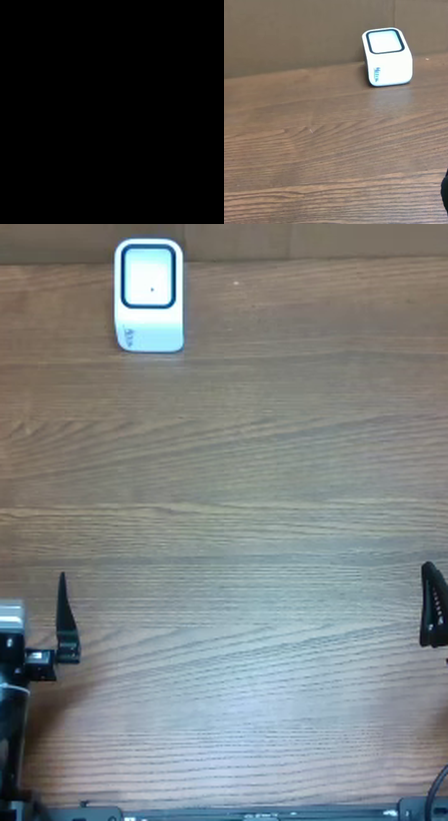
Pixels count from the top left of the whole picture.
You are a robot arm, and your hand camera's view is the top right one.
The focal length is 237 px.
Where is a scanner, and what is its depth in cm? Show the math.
Position in the image: (386, 56)
Edge pixels: (365, 59), (411, 53)
Apparent span = √((411 - 365)² + (59 - 53)²) = 46 px
Actual span ≈ 9.2 cm
Distance from the camera = focal length · actual span / apparent span = 237 · 9.2 / 46 = 47.4 cm
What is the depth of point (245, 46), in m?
0.62
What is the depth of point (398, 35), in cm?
51.1
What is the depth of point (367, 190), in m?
0.28
